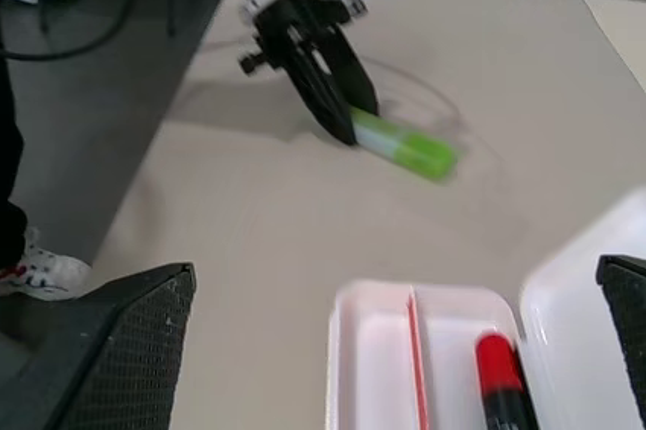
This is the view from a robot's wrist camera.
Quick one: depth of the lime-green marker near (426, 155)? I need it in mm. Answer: 387 millimeters
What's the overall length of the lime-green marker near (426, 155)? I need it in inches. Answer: 2.8 inches
